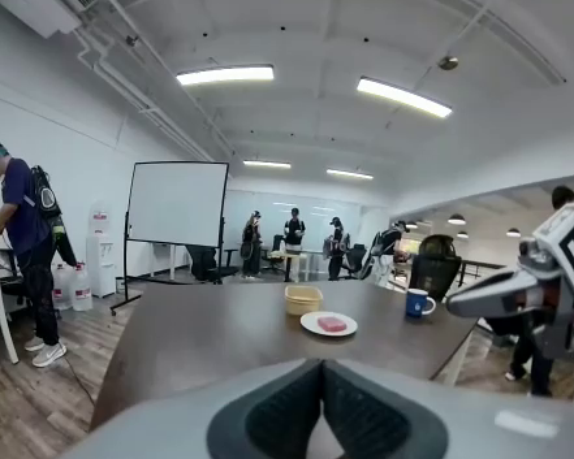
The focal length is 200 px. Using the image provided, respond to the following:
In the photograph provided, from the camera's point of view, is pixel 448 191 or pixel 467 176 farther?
pixel 448 191

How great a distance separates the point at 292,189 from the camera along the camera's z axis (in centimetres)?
639.0

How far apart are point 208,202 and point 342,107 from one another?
3.73m

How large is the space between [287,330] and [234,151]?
5.83m

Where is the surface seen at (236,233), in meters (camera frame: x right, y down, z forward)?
(-1.637, 0.105, 6.358)

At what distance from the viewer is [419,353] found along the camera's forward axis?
13.45 inches

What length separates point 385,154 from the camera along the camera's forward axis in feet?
18.28

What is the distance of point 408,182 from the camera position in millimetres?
5655

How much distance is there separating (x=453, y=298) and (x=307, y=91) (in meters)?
4.63

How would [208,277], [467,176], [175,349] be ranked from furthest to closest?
[467,176], [208,277], [175,349]

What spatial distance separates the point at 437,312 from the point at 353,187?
6.13 meters

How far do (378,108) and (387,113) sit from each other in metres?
0.27

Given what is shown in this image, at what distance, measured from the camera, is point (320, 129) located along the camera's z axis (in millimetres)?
5170

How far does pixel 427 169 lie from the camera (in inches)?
185.57

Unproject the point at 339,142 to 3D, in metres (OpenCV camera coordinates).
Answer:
(1.497, -2.675, 5.672)

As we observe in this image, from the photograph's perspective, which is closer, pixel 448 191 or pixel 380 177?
pixel 448 191

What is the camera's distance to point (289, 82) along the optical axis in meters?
3.53

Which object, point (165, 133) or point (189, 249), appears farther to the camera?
point (165, 133)

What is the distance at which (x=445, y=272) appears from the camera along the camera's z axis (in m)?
1.11

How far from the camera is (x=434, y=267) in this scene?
1.09 metres

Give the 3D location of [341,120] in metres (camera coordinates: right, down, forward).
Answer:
(1.273, -2.766, 4.566)

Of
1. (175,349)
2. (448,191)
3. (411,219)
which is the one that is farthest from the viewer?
(411,219)

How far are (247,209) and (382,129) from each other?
4528mm
